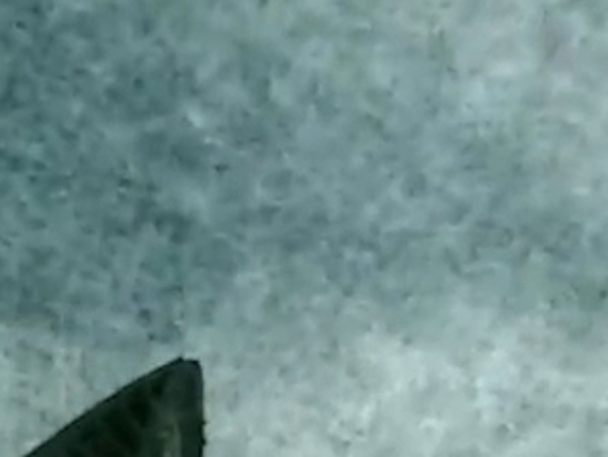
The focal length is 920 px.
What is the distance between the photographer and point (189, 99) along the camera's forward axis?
0.388 feet

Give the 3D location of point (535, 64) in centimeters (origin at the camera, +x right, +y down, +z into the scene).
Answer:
(3.0, -2.1, 12.0)

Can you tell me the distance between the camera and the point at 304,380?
0.13 meters

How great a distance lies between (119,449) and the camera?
0.10 m

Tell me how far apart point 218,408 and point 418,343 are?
0.03 meters

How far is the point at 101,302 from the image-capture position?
4.93 inches

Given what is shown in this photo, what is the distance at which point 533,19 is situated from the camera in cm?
11.8

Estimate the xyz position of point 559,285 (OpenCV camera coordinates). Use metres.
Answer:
(0.035, 0.008, 0.128)

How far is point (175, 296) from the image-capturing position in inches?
4.93

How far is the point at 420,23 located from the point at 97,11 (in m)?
0.04

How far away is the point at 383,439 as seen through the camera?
13.3 cm

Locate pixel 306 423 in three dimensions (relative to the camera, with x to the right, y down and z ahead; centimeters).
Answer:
(0.0, 2.8, 13.1)

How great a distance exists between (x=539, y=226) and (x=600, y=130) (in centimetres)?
1.5

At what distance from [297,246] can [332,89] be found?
0.02 meters

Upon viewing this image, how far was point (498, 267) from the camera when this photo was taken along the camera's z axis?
12.7cm

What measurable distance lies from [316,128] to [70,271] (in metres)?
0.04

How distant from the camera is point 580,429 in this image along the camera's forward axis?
0.13 meters
